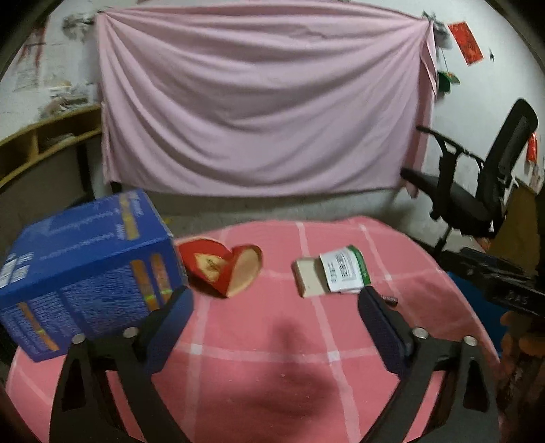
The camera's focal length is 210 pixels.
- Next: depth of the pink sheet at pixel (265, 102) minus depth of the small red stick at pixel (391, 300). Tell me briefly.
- It's 0.596 m farther away.
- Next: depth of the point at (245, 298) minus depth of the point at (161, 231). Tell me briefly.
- It's 0.050 m farther away.
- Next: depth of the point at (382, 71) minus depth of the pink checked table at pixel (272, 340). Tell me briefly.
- It's 0.556 m farther away.
